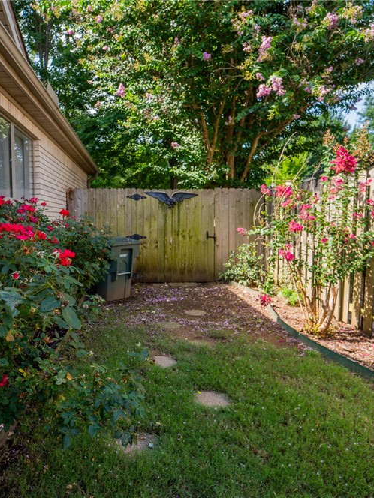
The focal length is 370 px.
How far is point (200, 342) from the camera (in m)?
3.982
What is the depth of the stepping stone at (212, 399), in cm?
273.4
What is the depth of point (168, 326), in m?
4.613
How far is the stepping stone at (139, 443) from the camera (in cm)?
222.5
